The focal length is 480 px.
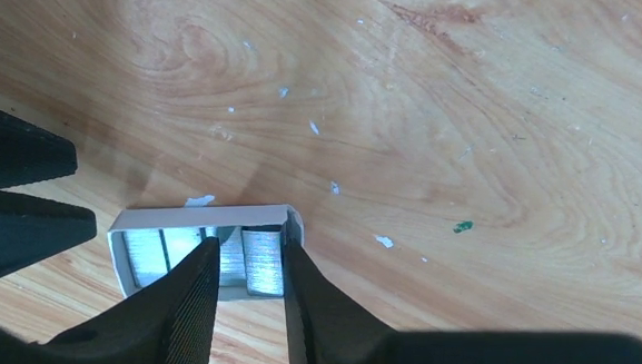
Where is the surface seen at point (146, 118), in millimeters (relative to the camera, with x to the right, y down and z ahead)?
(-52, -19, 138)

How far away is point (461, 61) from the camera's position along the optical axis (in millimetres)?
135

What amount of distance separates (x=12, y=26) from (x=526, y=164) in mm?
154

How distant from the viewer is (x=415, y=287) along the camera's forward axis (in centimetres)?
17.2

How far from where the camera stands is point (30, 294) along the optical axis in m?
0.169

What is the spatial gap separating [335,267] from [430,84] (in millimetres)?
69

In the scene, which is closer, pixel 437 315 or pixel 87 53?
pixel 87 53

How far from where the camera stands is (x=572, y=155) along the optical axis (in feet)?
0.491

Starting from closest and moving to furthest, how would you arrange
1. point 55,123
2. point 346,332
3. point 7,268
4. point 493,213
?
point 346,332 < point 7,268 < point 55,123 < point 493,213

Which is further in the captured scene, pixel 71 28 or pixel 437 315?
pixel 437 315

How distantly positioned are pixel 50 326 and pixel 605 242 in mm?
202

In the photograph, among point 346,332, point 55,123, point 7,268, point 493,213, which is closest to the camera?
point 346,332

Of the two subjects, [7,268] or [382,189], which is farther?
[382,189]

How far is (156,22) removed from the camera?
0.413 ft

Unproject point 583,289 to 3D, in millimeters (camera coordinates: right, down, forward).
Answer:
(90, 37, 175)

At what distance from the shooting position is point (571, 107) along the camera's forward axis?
0.467ft

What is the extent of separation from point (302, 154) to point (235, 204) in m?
0.028

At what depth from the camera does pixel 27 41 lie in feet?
0.414

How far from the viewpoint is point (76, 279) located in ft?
0.544

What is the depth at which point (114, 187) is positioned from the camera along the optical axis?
0.149 meters

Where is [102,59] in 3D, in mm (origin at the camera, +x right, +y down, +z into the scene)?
(-62, -35, 130)

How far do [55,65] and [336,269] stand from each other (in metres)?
0.110

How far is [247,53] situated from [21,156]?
6.9cm
